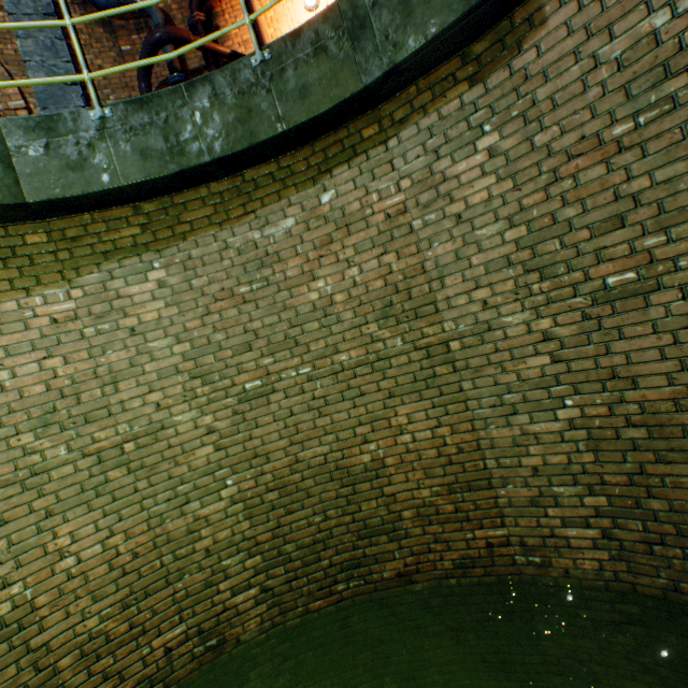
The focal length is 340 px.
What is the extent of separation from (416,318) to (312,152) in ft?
5.95

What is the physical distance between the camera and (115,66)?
6113mm

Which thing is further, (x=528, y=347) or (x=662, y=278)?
(x=528, y=347)

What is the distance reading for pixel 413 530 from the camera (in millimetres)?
3350

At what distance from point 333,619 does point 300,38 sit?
5274 millimetres

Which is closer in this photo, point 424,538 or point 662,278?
point 662,278

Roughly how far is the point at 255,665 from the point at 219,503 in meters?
1.61

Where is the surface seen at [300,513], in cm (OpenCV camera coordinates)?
(-43, 168, 341)

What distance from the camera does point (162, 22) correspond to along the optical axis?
5926 mm

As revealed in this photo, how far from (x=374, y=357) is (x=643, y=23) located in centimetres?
276

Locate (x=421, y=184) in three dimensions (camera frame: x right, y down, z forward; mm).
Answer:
(658, -1348, 2904)

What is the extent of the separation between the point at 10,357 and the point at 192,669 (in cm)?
322

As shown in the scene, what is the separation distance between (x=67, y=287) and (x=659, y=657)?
5.78 metres

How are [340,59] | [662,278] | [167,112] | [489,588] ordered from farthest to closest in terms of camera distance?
[489,588]
[167,112]
[340,59]
[662,278]

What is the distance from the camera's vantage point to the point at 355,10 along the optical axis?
8.50 ft

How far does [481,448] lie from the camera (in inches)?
121

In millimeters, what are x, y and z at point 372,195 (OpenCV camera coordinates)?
(254, -1328, 3068)

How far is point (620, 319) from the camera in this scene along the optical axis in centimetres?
238

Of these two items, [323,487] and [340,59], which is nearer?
[340,59]

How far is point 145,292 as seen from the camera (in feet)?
10.6

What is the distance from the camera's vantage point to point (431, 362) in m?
3.10

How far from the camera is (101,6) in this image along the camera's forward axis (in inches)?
227

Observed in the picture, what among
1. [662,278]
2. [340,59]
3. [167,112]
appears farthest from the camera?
[167,112]
